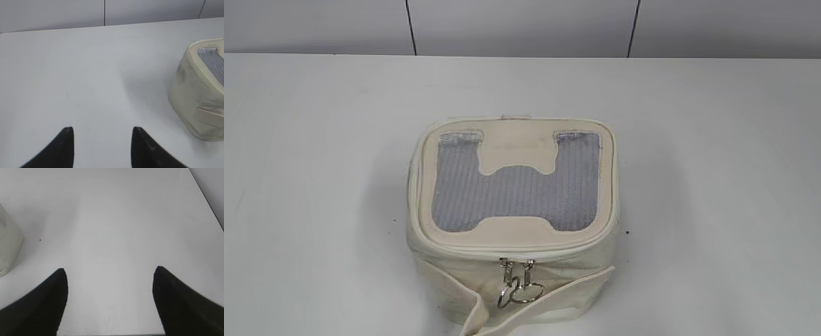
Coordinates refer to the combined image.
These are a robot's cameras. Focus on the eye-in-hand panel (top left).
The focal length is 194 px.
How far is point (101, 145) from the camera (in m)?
0.39
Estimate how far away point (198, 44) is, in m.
0.38
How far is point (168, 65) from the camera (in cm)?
55.6
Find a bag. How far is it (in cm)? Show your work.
Position in the image: (196, 91)
Edges: (195, 41), (195, 136)
Apparent span = 136 - 41 = 95 px
True span: about 18.7 cm
Distance from the camera = focal length * true span / apparent span = 194 * 18.7 / 95 = 38.2 cm
